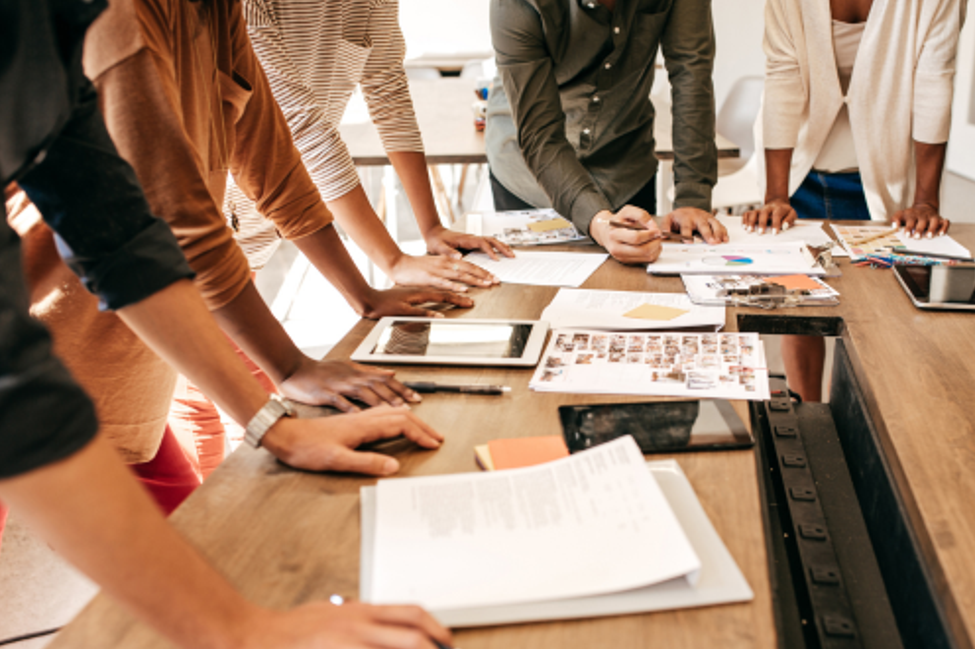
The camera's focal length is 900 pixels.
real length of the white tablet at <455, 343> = 23 centimetres.
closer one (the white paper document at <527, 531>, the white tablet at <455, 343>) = The white paper document.
